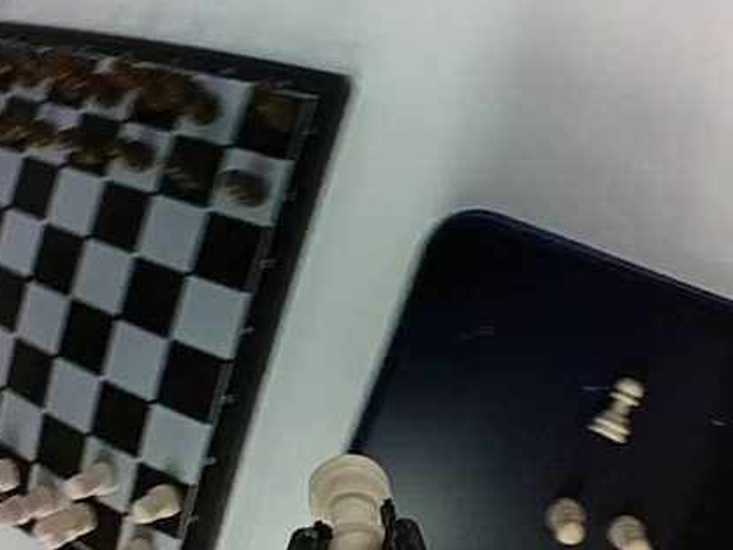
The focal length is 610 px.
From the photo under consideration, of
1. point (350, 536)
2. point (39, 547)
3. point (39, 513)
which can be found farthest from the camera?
point (39, 547)

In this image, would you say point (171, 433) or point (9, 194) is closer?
point (171, 433)

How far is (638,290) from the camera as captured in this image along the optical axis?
0.823ft

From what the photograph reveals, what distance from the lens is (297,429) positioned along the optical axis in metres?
0.277

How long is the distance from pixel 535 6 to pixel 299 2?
0.400ft

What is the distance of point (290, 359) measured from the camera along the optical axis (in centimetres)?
28.0

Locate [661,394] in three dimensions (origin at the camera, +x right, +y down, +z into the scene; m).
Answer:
(0.133, 0.055, 0.248)

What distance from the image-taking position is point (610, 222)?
0.853ft

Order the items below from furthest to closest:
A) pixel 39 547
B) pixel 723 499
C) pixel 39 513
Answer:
pixel 39 547, pixel 39 513, pixel 723 499

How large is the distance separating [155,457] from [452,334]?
0.505 feet

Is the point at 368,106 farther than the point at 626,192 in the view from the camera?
Yes

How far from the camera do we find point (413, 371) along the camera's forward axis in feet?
0.882

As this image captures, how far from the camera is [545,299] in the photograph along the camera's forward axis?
26.1 cm

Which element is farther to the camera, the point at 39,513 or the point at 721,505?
the point at 39,513

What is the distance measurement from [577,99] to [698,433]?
0.166 m

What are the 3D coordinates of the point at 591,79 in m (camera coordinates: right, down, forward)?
(0.108, -0.092, 0.266)

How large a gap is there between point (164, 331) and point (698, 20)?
0.309 metres

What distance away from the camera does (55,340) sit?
288 mm

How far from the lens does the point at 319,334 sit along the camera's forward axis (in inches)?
10.98

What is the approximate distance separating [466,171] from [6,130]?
255mm

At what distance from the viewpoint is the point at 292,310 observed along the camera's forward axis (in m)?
0.282

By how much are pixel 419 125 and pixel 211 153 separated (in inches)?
3.93

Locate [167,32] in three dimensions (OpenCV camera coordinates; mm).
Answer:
(-111, -135, 307)
